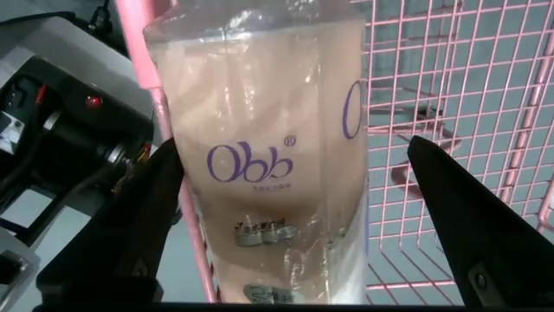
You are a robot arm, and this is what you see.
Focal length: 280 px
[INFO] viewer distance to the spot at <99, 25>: 55.3 centimetres
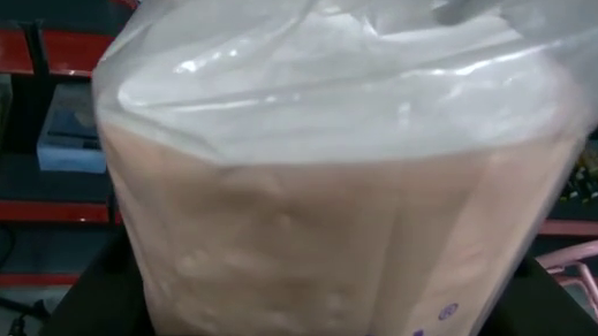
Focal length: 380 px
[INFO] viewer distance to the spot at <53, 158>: 65.1 centimetres
